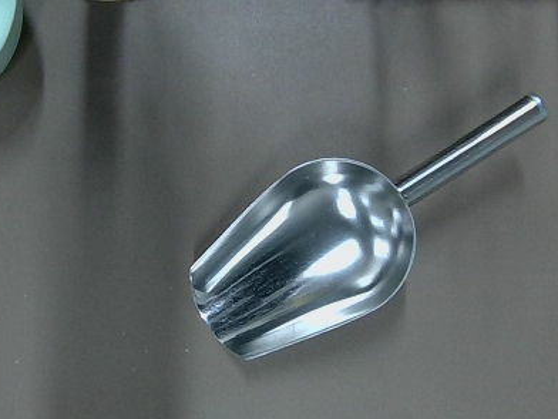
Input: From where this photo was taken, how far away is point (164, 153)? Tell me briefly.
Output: The range from the camera to point (164, 153) is 445 mm.
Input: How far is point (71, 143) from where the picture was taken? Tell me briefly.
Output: The photo places point (71, 143) at a depth of 445 mm.
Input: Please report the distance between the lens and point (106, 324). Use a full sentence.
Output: Seen from the camera, point (106, 324) lies at a depth of 430 mm.
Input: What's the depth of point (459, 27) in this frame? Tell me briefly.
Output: The camera's distance to point (459, 27) comes out to 458 mm.
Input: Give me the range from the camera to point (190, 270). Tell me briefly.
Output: The photo places point (190, 270) at a depth of 435 mm.
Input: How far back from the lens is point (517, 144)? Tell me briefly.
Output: The camera's distance to point (517, 144) comes out to 448 mm.
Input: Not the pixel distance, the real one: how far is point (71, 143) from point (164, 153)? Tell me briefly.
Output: Straight-line distance, point (71, 143) to point (164, 153): 64 mm.
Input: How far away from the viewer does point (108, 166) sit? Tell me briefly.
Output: The distance between the lens and point (108, 166) is 444 mm.
